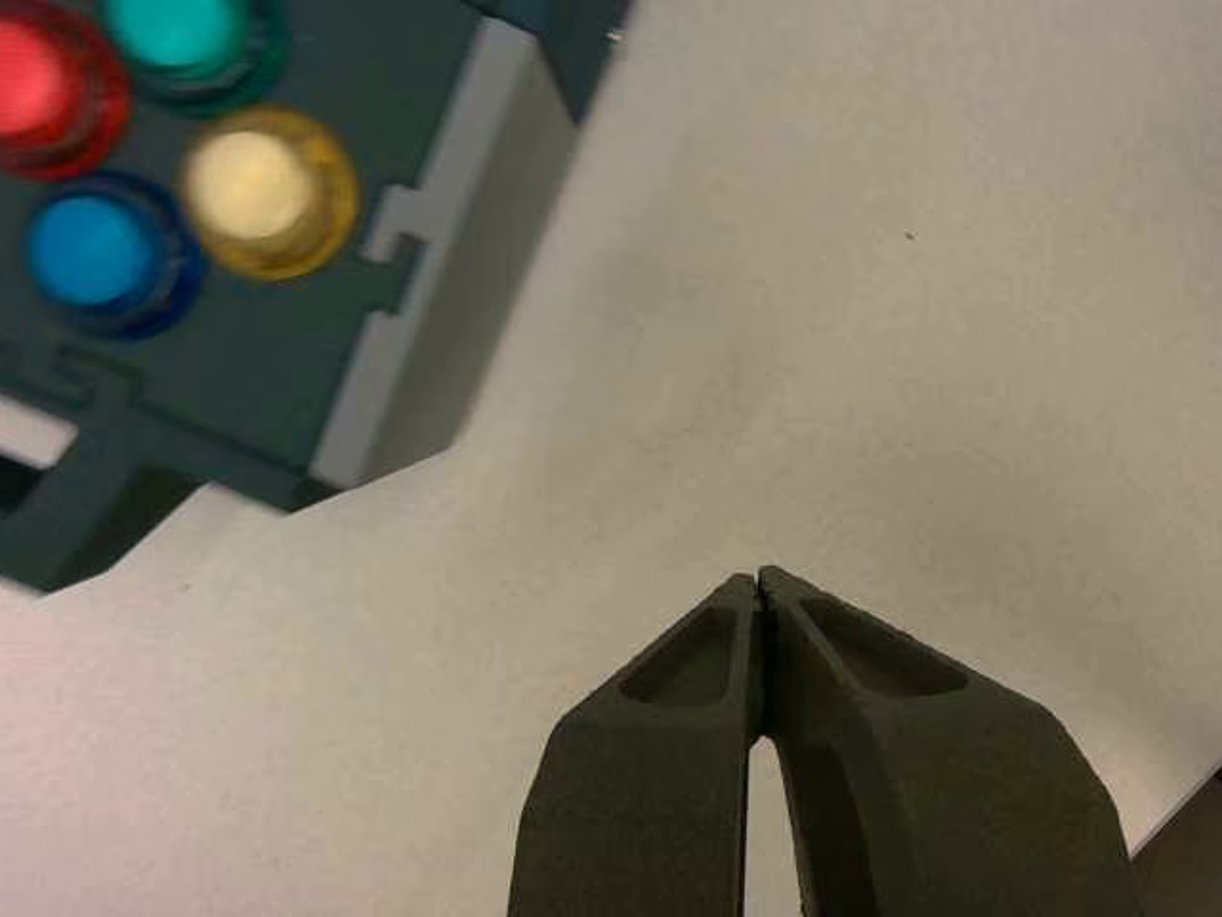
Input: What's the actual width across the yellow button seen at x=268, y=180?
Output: I'd put it at 3.1 cm.
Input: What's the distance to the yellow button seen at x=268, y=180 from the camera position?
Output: 15.4 cm, roughly.
